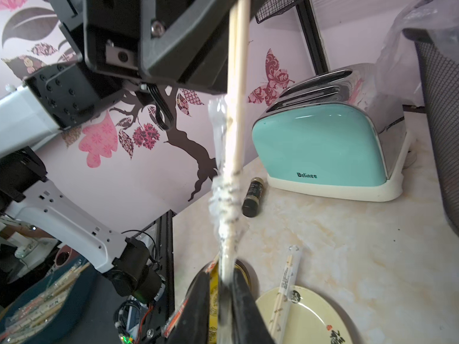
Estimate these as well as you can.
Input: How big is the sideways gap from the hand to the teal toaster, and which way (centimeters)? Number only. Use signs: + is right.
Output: 18.8
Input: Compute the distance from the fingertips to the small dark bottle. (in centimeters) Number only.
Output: 42.5
